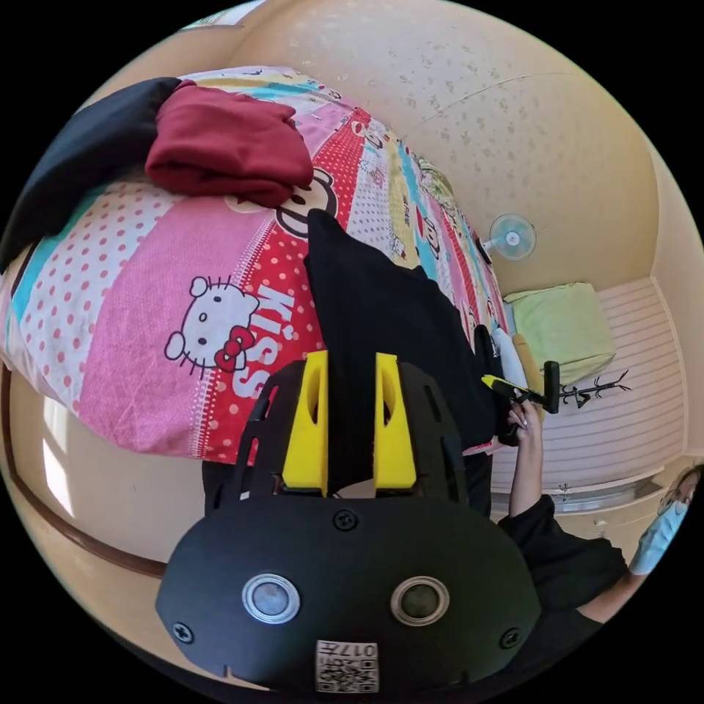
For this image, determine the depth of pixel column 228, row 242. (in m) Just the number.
0.181
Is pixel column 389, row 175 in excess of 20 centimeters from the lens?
Yes.
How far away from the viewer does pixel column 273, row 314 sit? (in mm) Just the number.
195
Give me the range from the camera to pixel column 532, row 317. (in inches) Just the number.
72.6
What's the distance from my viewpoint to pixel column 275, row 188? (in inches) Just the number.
8.5
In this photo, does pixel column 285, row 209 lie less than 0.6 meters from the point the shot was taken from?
Yes.
